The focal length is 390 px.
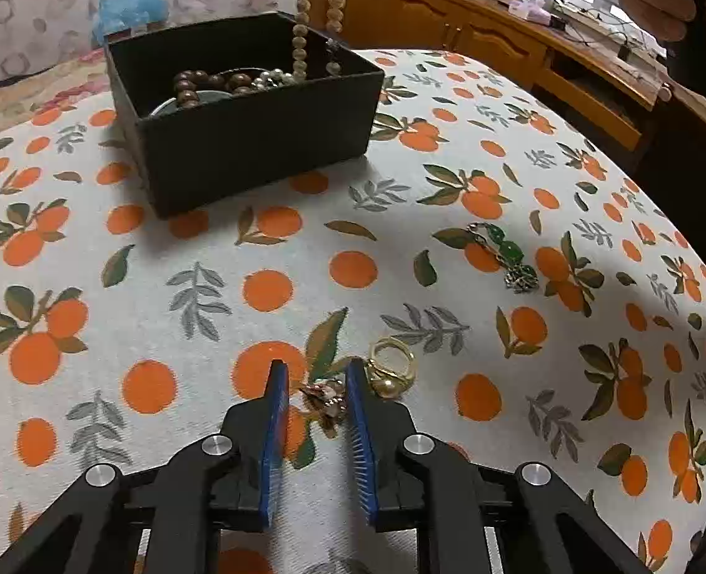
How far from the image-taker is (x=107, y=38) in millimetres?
1226

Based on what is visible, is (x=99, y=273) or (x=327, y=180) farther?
(x=327, y=180)

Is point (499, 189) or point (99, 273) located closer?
point (99, 273)

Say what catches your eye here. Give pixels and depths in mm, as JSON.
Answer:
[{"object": "black box", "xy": [255, 144], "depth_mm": 167}]

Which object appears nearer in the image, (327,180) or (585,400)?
(585,400)

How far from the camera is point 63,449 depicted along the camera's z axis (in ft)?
0.33

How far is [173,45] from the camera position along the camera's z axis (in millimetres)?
200

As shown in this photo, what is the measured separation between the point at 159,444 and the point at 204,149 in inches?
4.78

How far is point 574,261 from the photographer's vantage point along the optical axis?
208 mm

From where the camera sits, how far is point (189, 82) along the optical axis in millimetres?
184

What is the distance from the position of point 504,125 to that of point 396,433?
298 mm

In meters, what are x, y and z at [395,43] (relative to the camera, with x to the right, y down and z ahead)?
(0.214, -1.083, 1.469)

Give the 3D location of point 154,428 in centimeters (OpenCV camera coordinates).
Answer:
(-6.8, 5.0, 11.4)

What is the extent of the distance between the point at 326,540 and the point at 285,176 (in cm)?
17.1

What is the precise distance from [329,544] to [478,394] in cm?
8.1

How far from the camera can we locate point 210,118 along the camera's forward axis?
0.459 feet

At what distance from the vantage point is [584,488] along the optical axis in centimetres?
12.7

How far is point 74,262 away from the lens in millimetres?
144
